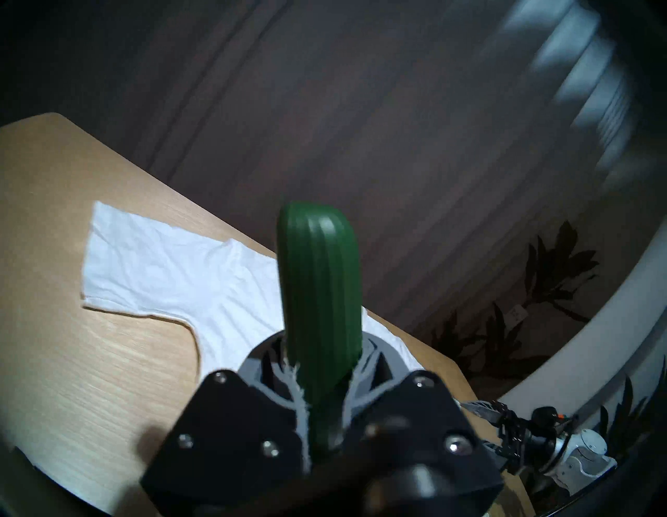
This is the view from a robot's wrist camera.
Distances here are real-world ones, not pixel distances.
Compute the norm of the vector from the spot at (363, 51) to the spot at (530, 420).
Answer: roughly 113.5 centimetres
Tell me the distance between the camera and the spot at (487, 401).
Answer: roughly 41.8 centimetres
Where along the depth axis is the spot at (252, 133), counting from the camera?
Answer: roughly 90.7 centimetres
